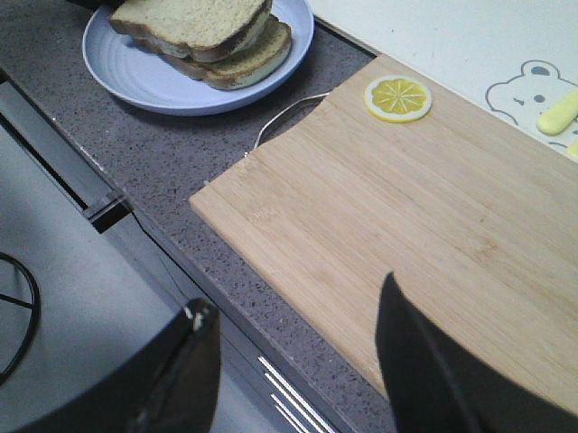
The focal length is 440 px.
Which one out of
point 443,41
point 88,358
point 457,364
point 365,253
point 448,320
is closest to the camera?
point 457,364

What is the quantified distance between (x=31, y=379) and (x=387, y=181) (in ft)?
3.485

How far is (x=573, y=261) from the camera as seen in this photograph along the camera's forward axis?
308 mm

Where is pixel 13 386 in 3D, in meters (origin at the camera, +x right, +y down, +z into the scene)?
(-0.634, 0.421, 1.043)

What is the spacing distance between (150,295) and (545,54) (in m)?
1.002

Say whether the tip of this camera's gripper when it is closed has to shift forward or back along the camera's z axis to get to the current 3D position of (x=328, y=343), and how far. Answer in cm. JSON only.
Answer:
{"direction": "forward", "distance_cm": 18.3}

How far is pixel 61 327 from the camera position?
1108mm

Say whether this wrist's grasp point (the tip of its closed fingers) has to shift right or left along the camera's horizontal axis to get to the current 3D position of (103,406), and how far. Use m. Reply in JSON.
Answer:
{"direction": "left", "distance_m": 0.031}

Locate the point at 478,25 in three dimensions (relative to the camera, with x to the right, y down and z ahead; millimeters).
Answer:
(202, -190, 472)

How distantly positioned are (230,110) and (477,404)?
0.385 meters

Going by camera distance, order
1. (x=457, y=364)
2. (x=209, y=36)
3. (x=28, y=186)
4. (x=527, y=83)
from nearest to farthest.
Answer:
(x=457, y=364) → (x=209, y=36) → (x=527, y=83) → (x=28, y=186)

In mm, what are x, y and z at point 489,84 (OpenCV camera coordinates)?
(192, -115, 424)

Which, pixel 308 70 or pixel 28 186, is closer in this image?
pixel 308 70

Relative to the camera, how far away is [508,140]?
14.50 inches

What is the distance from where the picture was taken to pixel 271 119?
412 mm

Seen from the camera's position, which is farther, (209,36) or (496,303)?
(209,36)

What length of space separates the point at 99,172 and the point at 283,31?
22.0 centimetres

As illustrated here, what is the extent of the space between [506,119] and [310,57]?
0.196 metres

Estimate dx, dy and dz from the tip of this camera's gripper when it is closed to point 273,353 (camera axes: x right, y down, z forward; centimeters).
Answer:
(-1.2, 7.1, 19.6)

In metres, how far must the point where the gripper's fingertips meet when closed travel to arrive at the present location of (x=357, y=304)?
0.188

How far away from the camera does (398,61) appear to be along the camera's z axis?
42.5 centimetres

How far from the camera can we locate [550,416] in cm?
6.2

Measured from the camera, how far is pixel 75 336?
1.095m

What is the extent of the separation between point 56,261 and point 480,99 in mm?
1151

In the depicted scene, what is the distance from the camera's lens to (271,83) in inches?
15.68

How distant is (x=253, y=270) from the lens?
0.329 meters

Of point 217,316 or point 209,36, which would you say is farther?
point 209,36
